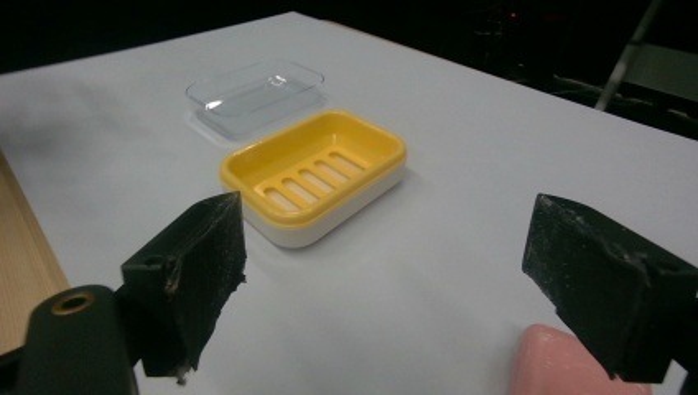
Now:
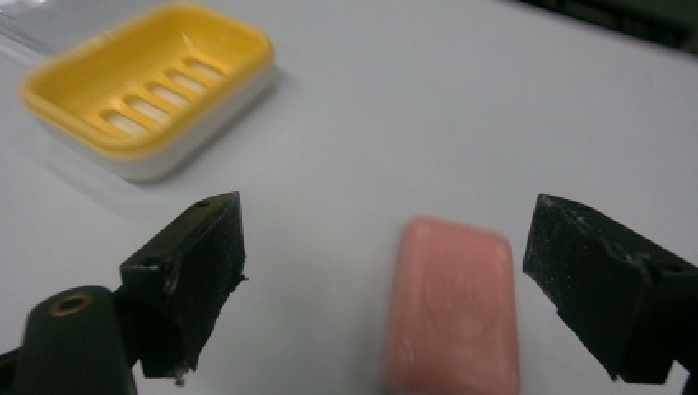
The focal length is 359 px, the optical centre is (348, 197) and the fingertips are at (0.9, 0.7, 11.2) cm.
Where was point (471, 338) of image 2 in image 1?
out of view
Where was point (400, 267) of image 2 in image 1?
[518, 371]
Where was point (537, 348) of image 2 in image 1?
out of view
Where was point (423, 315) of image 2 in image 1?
out of view
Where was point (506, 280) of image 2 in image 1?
out of view
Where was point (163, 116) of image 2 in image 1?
[311, 197]
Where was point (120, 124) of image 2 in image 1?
[277, 199]
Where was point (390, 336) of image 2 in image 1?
out of view
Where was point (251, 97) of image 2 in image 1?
[383, 190]
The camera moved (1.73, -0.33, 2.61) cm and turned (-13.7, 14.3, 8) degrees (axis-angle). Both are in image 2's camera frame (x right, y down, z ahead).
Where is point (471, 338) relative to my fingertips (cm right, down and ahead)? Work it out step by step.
Same point in image 1: out of view, so can't triangulate
Estimated depth ~ 14.3 cm
Right of the camera = (x - centre x) * depth / focal length = (471 - 348) * 14.3 / 359 = 4.9 cm
Down from the camera = (y - centre y) * depth / focal length = (338 - 197) * 14.3 / 359 = 5.6 cm
From the fingertips = (right, down, depth) - fingertips = (4.9, 5.6, 14.3) - (0.9, 0.7, 11.2) = (4.0, 4.9, 3.1) cm
Between the fingers? no
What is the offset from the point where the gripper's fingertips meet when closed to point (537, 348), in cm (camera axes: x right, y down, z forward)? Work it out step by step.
Same point in image 1: out of view, so can't triangulate
Estimated depth ~ 17.4 cm
Right of the camera ~ 9.3 cm
Down from the camera ~ 7.4 cm
From the fingertips = (right, down, depth) - fingertips = (9.3, 7.4, 17.4) - (0.9, 0.7, 11.2) = (8.4, 6.7, 6.2) cm
Between the fingers? no
